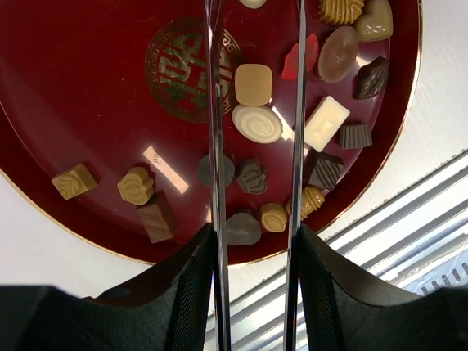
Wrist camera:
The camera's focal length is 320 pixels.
- Would turning the camera left swing it toward or away from the dark-red plate at x=74, y=71?
- Toward.
- The dark-red plate at x=74, y=71 would fall on which page of a book spread, left or right, if the image is printed as-is?
- Left.
- From the camera's view, which way would the chocolate at x=336, y=54 have to be slid to move it toward the gripper, left or right?
- Left.
- Should the operator aim the camera further right or left to push the chocolate at x=336, y=54 out of the frame sooner?
- Left.
